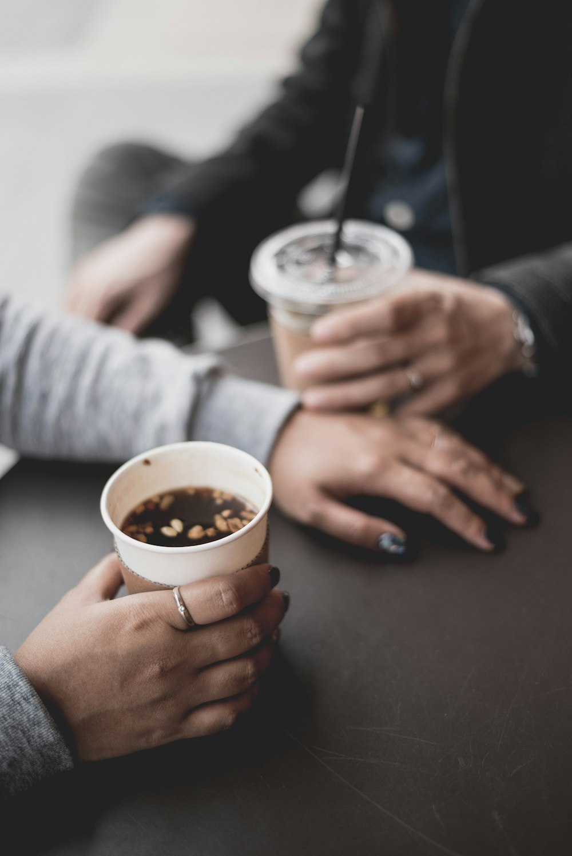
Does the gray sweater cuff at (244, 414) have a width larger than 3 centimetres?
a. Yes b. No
a
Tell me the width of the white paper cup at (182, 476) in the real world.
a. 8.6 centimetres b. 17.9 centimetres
a
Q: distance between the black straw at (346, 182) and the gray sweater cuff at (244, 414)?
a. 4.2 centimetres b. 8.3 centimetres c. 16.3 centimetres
c
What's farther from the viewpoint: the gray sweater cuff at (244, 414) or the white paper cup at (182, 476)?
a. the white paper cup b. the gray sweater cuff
b
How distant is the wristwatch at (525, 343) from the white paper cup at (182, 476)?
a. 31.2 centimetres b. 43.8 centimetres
a
